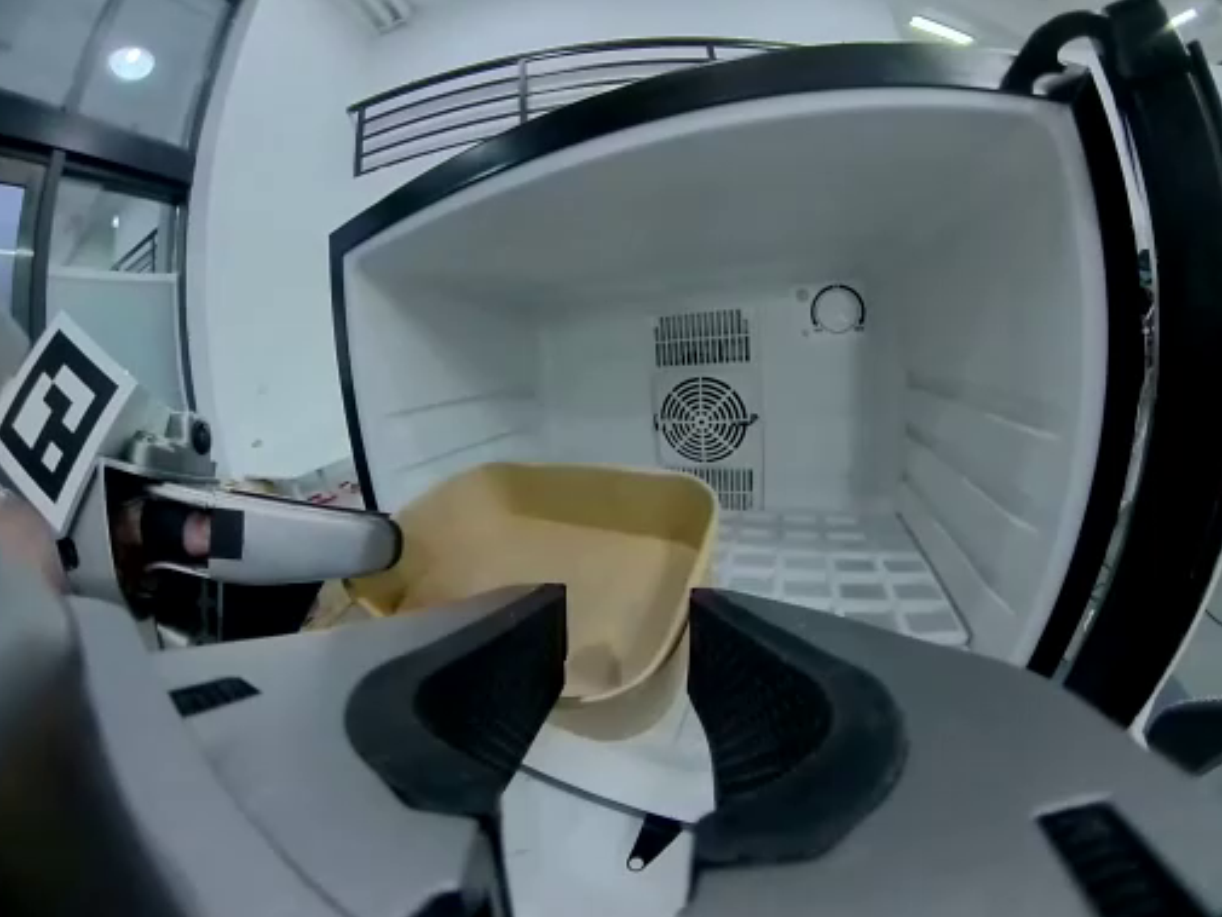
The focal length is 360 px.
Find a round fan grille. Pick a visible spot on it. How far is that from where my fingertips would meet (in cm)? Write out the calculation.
Where the fingertips would meet: pixel (604, 585), depth: about 10.7 cm
Round fan grille: pixel (700, 414), depth: about 33.0 cm
Forward = object depth - fingertip depth = 33.0 - 10.7 = 22.3 cm
Right of the fingertips: about 7.5 cm
Down from the fingertips: about -5.2 cm
Total distance = sqrt(forward^2 + right^2 + down^2) = sqrt(22.3^2 + 7.5^2 + (-5.2)^2) = 24.1 cm
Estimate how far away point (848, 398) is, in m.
0.288
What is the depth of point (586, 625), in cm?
14.4
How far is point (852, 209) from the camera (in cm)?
16.9
